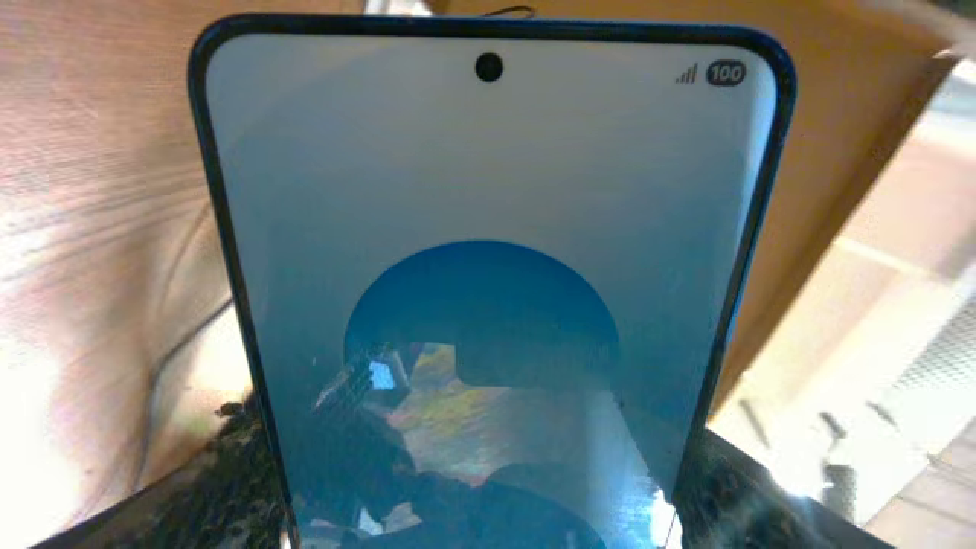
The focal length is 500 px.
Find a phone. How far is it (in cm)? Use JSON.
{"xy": [490, 177], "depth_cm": 6.9}
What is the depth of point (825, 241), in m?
0.911
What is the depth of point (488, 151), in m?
0.067
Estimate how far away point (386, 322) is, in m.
0.078
